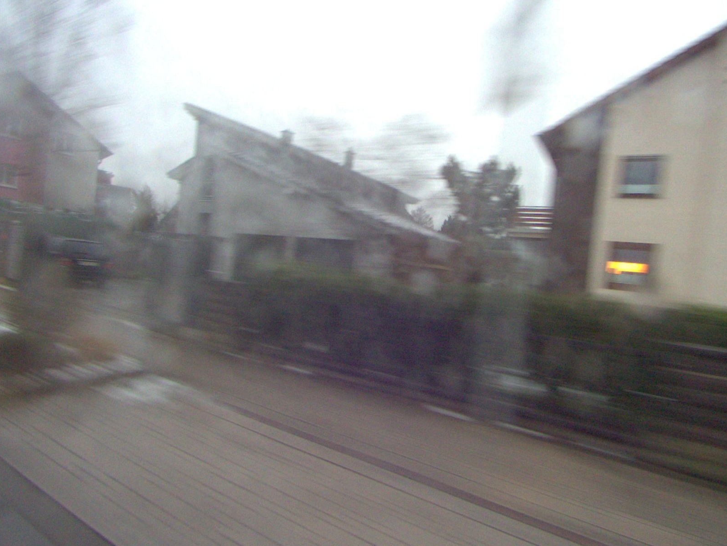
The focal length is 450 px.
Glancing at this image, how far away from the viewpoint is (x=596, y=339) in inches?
184

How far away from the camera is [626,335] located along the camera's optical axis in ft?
14.8

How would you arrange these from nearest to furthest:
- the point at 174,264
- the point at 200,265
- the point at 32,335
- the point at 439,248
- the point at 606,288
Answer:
the point at 32,335, the point at 200,265, the point at 174,264, the point at 439,248, the point at 606,288

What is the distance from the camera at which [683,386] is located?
3921 millimetres

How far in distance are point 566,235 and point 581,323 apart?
1185cm

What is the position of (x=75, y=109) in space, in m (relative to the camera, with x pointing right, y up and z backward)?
(-3.11, 1.69, -4.93)

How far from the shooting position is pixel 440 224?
32.4 ft

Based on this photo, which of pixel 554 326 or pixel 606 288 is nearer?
pixel 554 326

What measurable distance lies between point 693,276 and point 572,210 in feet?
13.3

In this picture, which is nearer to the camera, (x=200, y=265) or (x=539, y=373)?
(x=539, y=373)

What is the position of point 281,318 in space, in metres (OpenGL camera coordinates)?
(-1.26, -0.68, -6.91)

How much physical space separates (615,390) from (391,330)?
104 inches

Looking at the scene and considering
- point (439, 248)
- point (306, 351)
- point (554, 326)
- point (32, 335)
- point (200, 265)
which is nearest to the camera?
point (554, 326)

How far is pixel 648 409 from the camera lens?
4.40 m

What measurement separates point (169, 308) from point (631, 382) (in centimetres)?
692

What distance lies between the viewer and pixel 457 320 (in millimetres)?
5398

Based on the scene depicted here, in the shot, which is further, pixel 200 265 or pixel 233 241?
pixel 233 241

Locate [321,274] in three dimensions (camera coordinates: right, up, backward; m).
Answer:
(-0.64, -0.02, -6.75)

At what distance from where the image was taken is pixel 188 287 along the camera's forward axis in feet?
24.2

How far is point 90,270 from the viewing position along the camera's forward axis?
13.9 metres

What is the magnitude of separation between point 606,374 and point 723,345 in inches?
41.4

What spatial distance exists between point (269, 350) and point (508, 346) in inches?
140

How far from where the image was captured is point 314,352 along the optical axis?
21.4 ft
